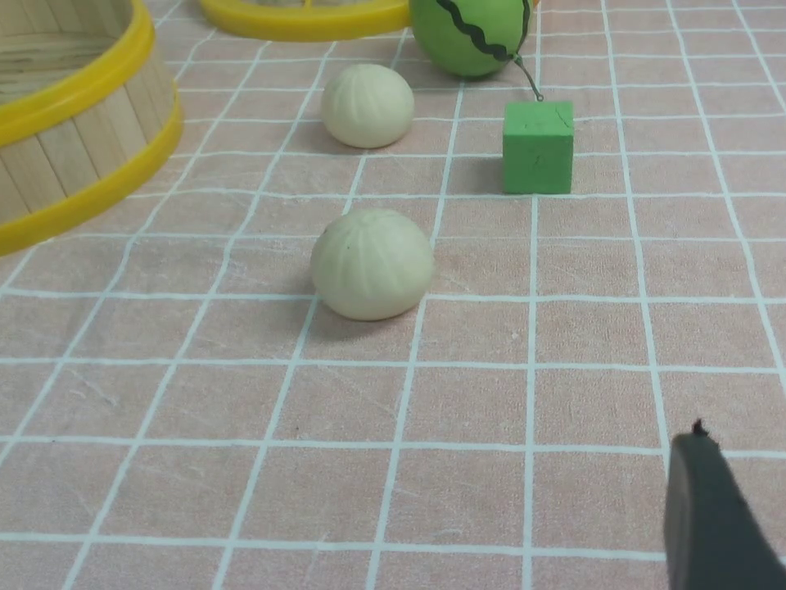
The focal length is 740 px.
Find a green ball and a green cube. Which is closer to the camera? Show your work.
Green ball: pixel (471, 31), depth ≈ 45.0 cm
Green cube: pixel (539, 121), depth ≈ 38.5 cm
Comparison: 38.5 < 45.0
Closer: green cube
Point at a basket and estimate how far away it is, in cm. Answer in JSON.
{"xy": [63, 109], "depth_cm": 36.6}
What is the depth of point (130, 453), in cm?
28.5
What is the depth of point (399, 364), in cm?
31.2
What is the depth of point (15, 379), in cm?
31.7
